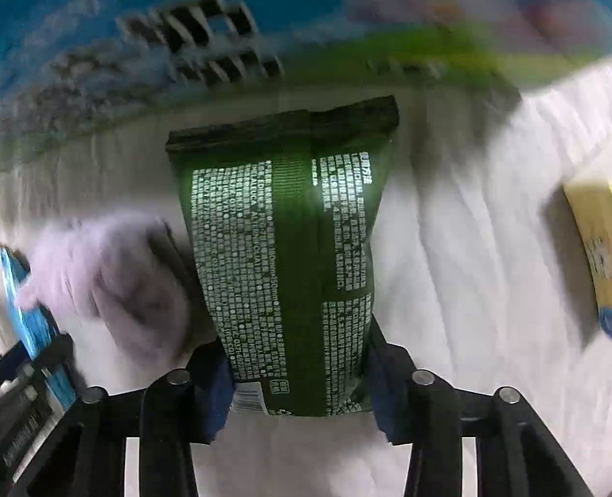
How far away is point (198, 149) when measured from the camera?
3.15 inches

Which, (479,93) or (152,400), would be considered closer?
(152,400)

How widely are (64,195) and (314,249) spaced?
6.45 inches

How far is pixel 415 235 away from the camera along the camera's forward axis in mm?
124

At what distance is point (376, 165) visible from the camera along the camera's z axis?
7.7 cm

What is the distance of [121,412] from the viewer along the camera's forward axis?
0.209 feet

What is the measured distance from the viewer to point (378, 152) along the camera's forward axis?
0.078 metres

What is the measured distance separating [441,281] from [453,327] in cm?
2.5

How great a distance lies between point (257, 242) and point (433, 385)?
63 millimetres

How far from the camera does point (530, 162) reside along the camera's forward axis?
0.369 feet

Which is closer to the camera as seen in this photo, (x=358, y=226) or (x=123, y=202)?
(x=358, y=226)

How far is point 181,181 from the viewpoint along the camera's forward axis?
0.079 m

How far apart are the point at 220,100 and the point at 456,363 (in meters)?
0.172

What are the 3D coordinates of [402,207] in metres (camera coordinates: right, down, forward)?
(0.041, -0.017, 0.123)

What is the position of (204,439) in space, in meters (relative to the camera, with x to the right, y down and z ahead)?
(-0.026, 0.050, 0.063)

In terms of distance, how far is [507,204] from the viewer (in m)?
0.117

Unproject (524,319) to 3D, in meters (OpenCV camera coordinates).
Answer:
(0.114, 0.039, 0.122)

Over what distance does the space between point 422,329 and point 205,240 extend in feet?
0.339

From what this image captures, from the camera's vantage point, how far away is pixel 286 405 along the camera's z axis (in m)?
0.096
